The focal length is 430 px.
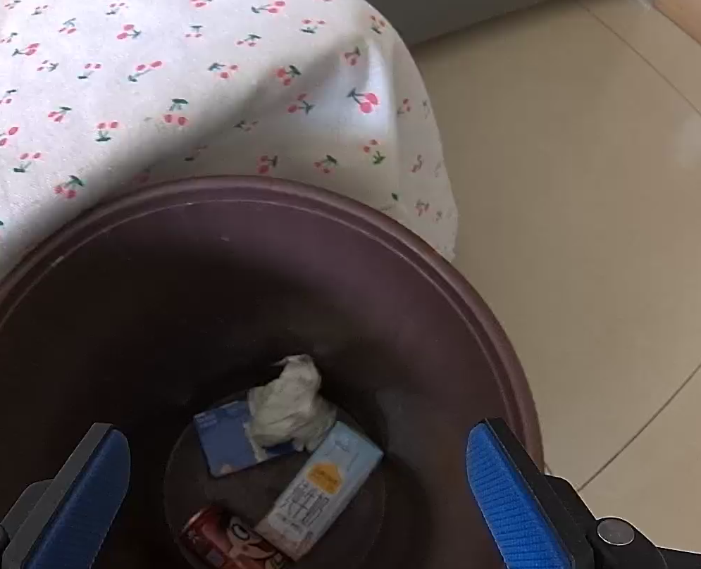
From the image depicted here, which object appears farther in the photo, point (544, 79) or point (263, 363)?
point (544, 79)

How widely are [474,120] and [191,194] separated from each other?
48.4 cm

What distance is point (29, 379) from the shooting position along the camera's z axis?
0.736 feet

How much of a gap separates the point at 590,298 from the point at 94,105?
1.663 feet

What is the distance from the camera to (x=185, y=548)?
0.385 m

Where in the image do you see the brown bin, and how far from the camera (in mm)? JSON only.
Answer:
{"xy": [230, 258], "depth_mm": 268}

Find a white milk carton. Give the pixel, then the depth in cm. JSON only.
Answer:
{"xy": [322, 486], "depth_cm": 40.7}

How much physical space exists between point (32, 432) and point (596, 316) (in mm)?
526

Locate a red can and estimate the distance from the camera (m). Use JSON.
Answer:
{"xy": [234, 546], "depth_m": 0.371}

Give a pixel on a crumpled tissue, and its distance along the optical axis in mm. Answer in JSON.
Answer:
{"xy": [292, 406], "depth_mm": 409}

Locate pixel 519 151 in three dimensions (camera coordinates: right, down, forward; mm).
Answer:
(213, -164, 605)

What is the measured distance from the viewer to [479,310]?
0.210 m

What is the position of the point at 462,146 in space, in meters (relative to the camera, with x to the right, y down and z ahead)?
(0.137, -0.166, 0.600)

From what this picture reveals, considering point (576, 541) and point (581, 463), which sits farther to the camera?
point (581, 463)

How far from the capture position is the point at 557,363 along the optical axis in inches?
19.45

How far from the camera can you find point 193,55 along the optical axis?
228mm

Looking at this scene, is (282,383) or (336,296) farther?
(282,383)

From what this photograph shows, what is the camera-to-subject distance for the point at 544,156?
0.605 metres

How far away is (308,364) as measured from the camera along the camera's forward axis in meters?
0.410

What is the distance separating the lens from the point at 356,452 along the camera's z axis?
1.390 ft

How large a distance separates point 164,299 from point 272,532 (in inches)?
9.09
